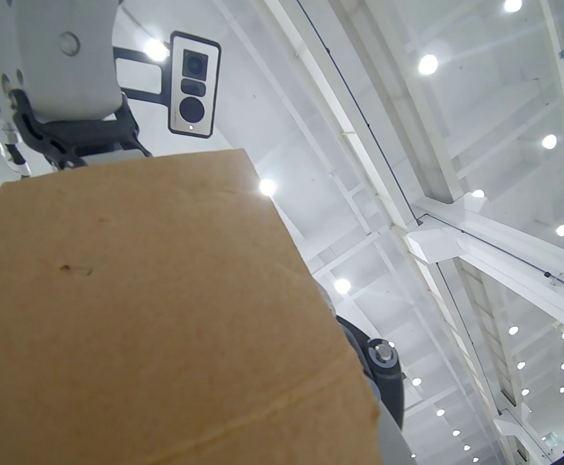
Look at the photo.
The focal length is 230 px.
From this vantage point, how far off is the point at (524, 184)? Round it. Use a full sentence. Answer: From the lens, the point at (524, 184) is about 440 cm away.
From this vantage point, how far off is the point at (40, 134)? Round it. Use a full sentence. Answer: From the lens, the point at (40, 134) is about 8 cm away.
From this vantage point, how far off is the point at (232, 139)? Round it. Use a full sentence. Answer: From the lens, the point at (232, 139) is about 483 cm away.
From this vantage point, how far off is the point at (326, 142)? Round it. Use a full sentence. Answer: From the lens, the point at (326, 142) is about 485 cm away.
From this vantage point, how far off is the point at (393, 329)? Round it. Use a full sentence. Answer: From the lens, the point at (393, 329) is about 563 cm away.
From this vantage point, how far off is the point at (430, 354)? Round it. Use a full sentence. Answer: From the lens, the point at (430, 354) is about 567 cm away.
